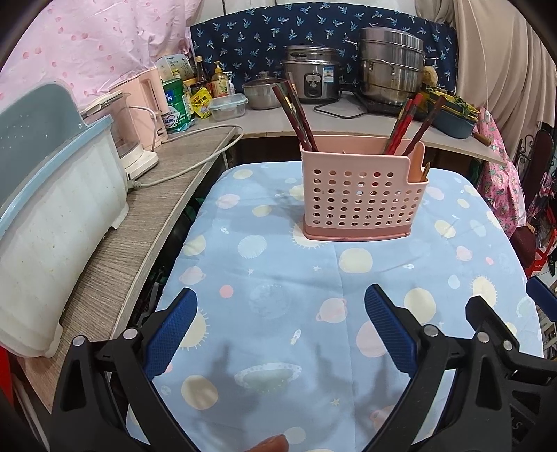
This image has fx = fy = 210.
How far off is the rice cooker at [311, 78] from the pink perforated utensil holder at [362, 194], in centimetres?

68.1 centimetres

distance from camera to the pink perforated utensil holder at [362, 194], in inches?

10.4 inches

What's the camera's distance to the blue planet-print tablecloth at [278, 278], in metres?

0.290 metres

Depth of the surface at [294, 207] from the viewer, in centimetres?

38.9 centimetres

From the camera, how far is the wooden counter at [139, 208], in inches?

13.2 inches

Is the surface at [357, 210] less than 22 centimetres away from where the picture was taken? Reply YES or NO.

NO

